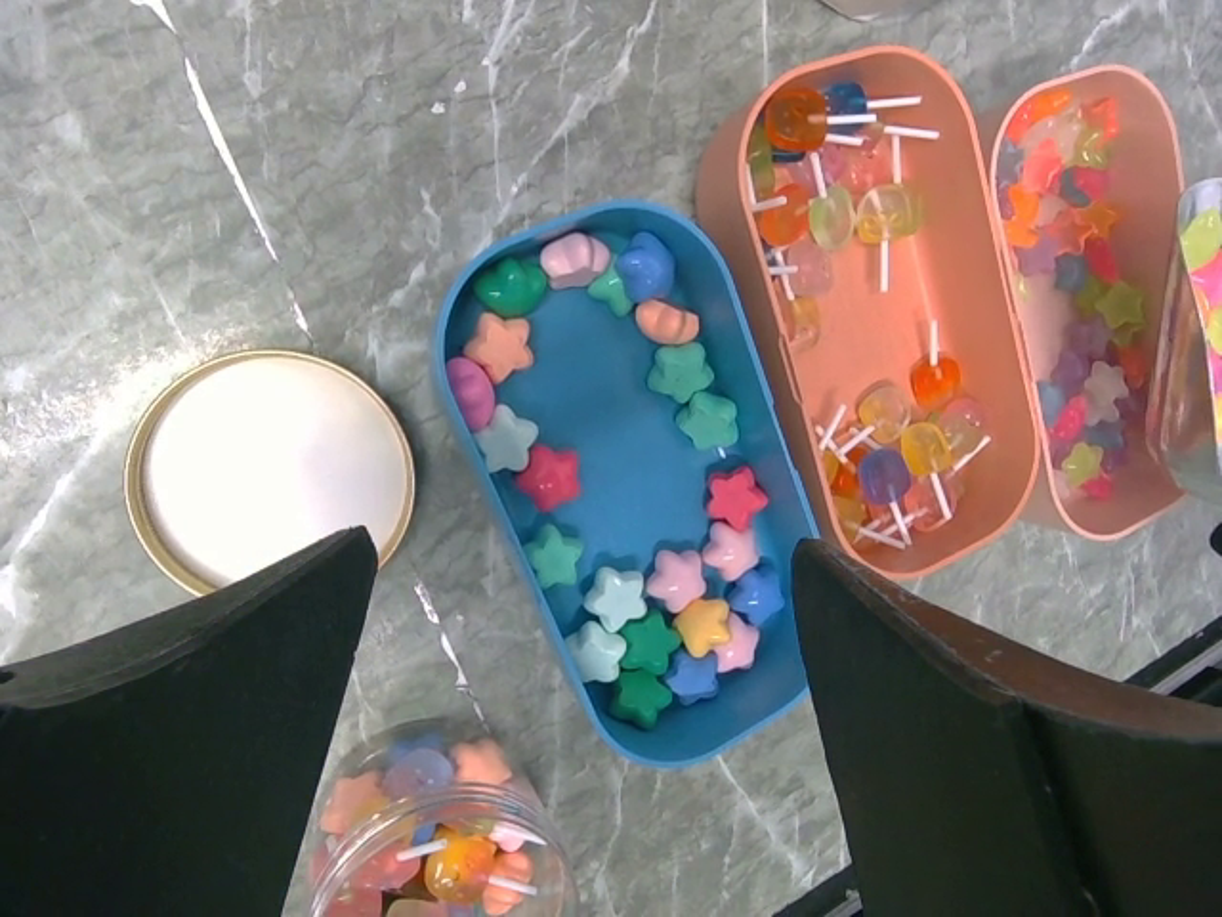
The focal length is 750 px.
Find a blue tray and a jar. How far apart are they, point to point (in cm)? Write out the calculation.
Blue tray: pixel (592, 405), depth ≈ 27.5 cm
Jar: pixel (384, 864), depth ≈ 23.1 cm
Difference across the image ≈ 16.0 cm
Depth difference = 27.5 − 23.1 = 4.4 cm
Distance = √(difference across the image² + depth difference²) = √(16.0² + 4.4²) = 16.6 cm
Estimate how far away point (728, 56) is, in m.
0.283
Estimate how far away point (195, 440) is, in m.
0.237
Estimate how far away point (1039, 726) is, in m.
0.064
